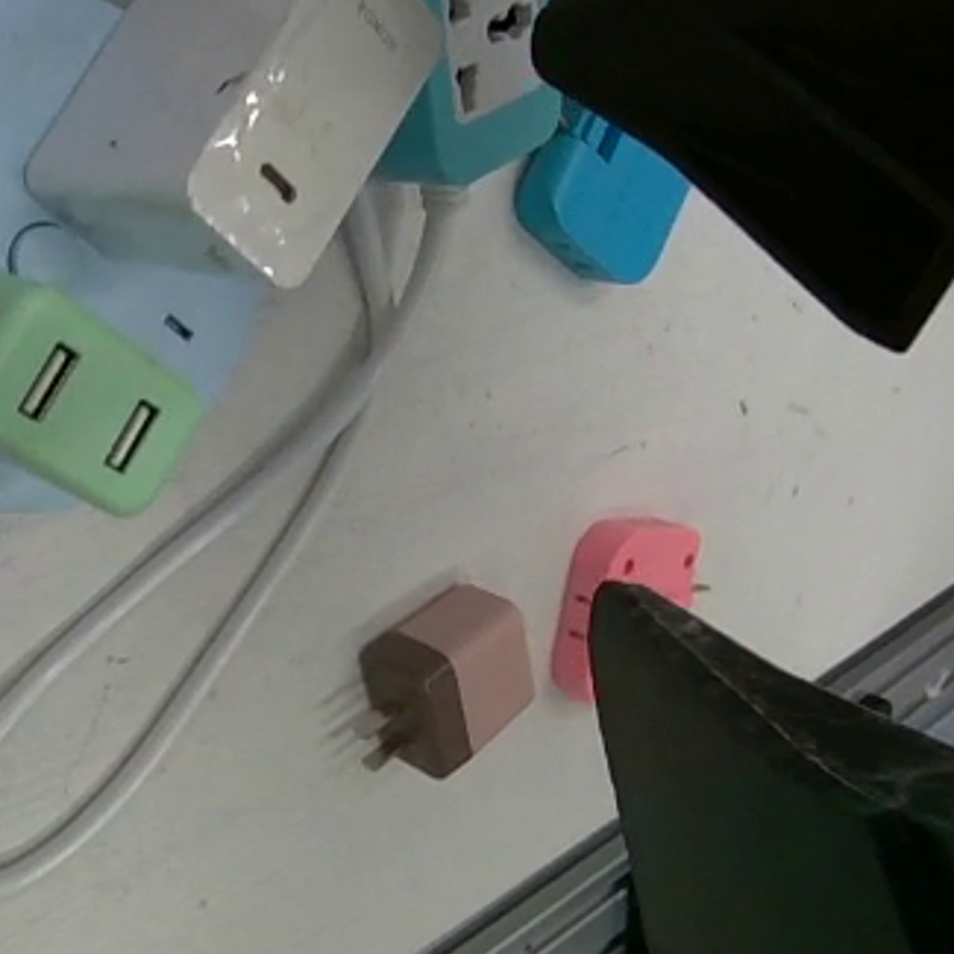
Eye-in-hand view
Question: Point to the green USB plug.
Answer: column 39, row 388

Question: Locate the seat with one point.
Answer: Seat not visible

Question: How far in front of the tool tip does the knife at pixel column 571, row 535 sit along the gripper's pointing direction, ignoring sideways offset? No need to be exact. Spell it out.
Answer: Not found

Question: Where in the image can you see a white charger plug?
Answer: column 250, row 101

